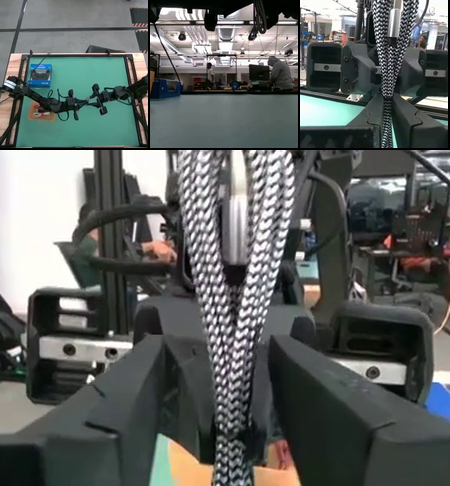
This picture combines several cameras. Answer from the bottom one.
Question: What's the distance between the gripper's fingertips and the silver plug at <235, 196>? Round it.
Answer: about 0.04 m

